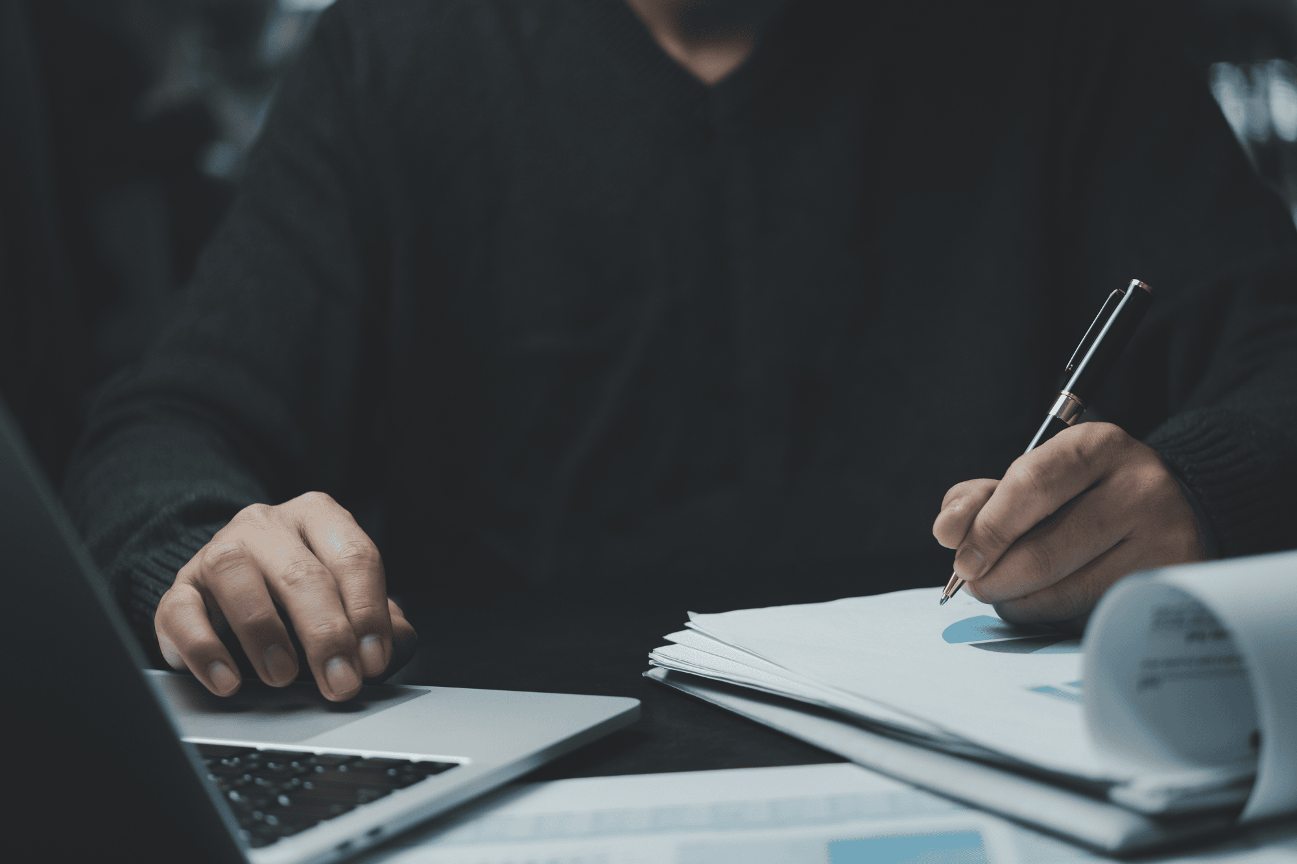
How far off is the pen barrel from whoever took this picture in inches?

About 21.3 inches.

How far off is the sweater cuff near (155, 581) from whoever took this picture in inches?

About 22.7 inches.

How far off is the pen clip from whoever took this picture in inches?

About 21.7 inches.

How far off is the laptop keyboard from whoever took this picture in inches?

About 16.1 inches.

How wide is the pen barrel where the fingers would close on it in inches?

About 0.5 inches.

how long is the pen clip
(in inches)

About 1.6 inches.

